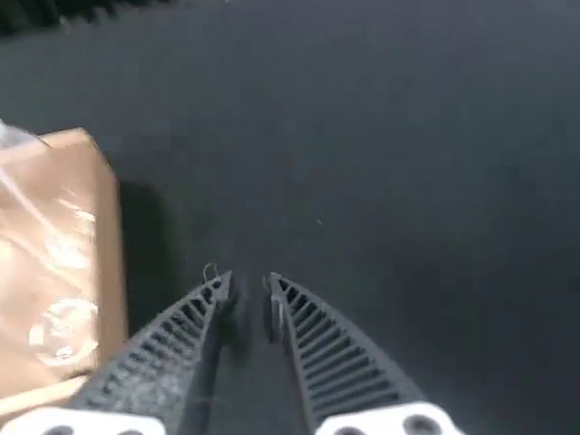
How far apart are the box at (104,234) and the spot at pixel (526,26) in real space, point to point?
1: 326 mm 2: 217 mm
1
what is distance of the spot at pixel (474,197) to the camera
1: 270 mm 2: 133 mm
1
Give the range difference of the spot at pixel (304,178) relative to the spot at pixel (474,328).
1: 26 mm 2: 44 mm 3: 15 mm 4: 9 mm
2
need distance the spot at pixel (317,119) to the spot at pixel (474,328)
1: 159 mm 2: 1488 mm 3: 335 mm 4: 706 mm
1
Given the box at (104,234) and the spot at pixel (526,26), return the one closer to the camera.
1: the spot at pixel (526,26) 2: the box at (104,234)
2
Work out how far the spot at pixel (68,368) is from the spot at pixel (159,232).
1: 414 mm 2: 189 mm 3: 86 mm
3
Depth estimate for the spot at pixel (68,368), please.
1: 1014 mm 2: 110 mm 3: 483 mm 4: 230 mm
4
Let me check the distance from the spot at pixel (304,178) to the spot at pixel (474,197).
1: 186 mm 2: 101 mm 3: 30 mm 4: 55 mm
2
